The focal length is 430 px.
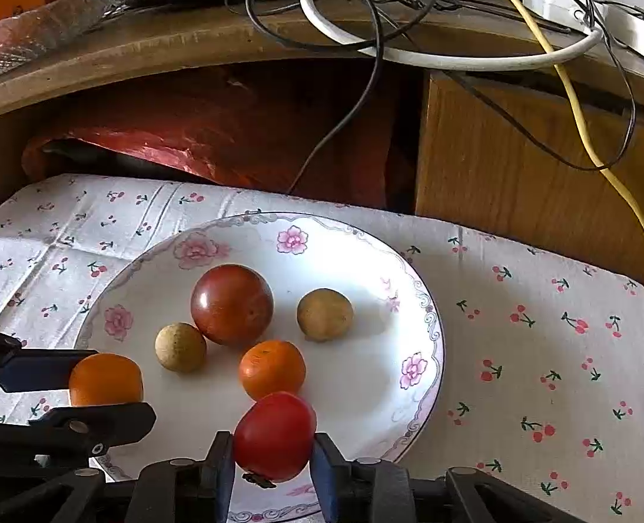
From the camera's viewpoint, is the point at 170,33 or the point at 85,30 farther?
the point at 85,30

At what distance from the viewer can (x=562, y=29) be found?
278mm

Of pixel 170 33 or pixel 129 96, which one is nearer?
pixel 170 33

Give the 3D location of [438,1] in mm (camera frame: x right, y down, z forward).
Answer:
(89, -194, 273)

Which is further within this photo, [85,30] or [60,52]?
[85,30]

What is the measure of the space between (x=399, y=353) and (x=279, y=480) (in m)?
0.095

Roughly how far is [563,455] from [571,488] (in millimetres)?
18

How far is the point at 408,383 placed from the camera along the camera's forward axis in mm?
190

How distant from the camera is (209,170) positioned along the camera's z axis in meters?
0.328

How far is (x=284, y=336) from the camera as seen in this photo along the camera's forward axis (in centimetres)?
23.0

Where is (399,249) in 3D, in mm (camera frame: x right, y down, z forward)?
(48, -8, 269)

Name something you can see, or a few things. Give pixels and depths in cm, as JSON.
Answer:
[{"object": "bright red tomato", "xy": [275, 436], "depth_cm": 13.4}, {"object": "dark red tomato", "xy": [231, 305], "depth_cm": 20.6}, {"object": "white flowered plate", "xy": [415, 299], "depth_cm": 21.5}, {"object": "wooden shelf", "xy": [210, 46], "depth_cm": 22.9}]

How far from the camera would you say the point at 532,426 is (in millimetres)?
190

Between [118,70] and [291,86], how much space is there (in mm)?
181

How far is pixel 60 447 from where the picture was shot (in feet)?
0.348

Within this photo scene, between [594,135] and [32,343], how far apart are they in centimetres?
37.1

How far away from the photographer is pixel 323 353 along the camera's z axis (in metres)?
0.221

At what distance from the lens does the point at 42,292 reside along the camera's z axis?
0.268 meters
